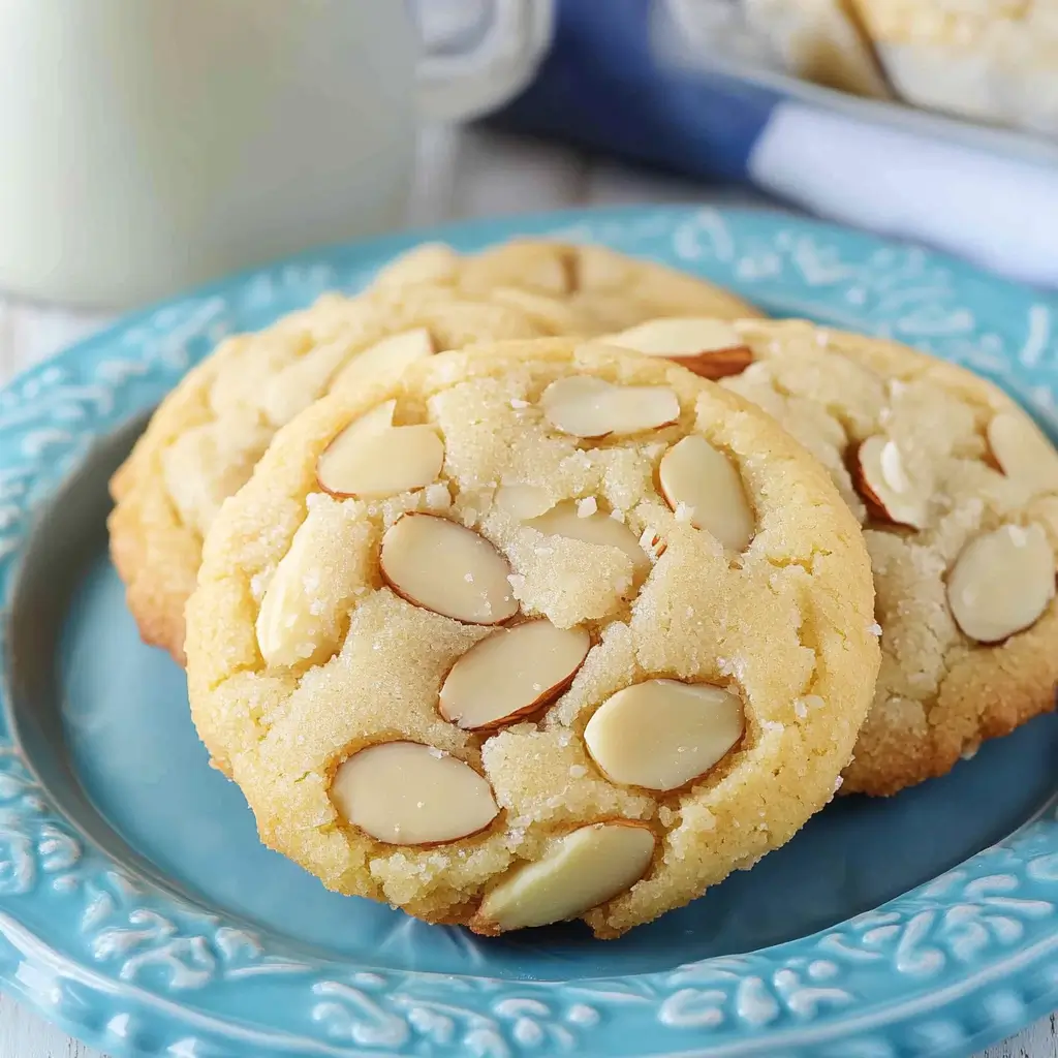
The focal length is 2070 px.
Does the almond cookie at pixel (531, 641) surpass 0.034 metres in width? (Y/N) -> Y
The toasted almond slice at pixel (568, 877) — how long is it in metres? Reply in plain English. -> About 0.021 metres.
